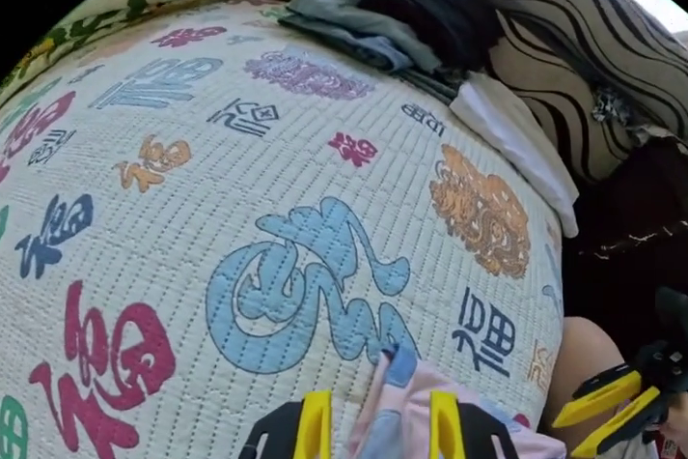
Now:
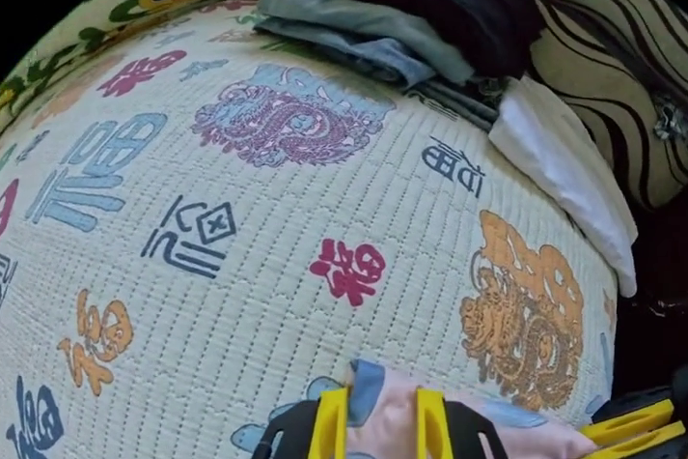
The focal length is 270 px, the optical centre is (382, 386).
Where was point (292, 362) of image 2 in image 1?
[312, 184]
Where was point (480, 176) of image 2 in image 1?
[442, 126]
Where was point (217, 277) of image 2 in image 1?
[263, 137]
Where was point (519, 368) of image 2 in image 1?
[478, 236]
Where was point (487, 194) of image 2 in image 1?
[447, 137]
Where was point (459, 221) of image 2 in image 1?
[427, 144]
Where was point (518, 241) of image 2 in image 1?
[471, 166]
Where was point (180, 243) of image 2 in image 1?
[238, 118]
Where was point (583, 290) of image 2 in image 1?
[526, 211]
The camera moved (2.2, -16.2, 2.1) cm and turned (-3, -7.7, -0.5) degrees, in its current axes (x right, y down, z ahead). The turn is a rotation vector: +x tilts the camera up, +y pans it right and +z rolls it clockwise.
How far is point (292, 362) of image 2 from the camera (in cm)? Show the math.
Match in image 1: (312, 184)
Lens distortion: too large to triangulate
Estimated depth ≈ 15.9 cm
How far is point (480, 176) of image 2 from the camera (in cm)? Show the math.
Match in image 1: (442, 126)
Lens distortion: too large to triangulate
Estimated depth ≈ 21.0 cm
